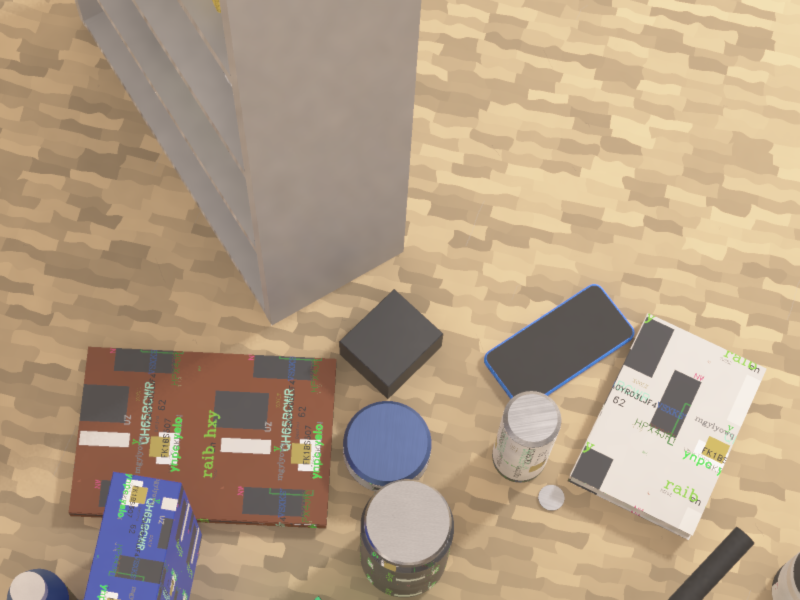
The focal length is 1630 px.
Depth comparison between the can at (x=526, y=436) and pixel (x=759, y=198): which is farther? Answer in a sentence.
Pixel (x=759, y=198), it's more distant.

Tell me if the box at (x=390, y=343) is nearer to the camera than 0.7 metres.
No.

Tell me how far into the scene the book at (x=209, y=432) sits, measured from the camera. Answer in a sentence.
The depth is 1.59 metres.

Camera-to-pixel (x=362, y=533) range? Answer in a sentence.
I'd estimate 1.44 metres.

